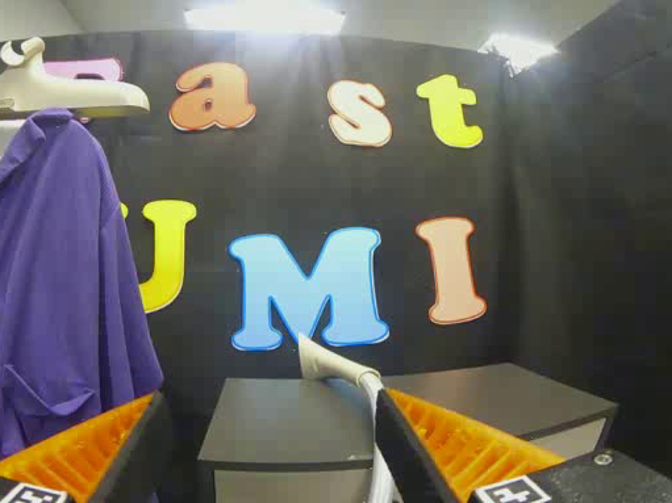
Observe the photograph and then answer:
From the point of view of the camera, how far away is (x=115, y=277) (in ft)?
1.421

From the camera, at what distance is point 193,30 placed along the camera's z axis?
1093 millimetres

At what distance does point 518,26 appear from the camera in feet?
9.765

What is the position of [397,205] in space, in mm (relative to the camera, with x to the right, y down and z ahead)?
(158, -130, 1073)

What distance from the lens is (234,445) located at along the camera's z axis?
0.419 metres

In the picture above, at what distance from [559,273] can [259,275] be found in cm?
77.6

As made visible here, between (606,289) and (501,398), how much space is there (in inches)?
24.38

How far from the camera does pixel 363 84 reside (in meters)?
1.154

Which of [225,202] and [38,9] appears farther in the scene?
[38,9]

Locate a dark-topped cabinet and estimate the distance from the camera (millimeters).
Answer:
(283, 441), 437 millimeters

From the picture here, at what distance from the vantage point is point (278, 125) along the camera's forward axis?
3.536 ft

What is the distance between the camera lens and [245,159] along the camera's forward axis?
1039mm

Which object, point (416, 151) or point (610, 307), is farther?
point (416, 151)

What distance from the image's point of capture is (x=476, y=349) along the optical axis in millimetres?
1019

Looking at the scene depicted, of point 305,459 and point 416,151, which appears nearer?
point 305,459

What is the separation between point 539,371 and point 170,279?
0.948 metres

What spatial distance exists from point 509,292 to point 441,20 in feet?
9.789

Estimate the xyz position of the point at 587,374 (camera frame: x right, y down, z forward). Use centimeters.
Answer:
(65.6, 37.3, 93.2)

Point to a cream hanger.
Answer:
(33, 93)
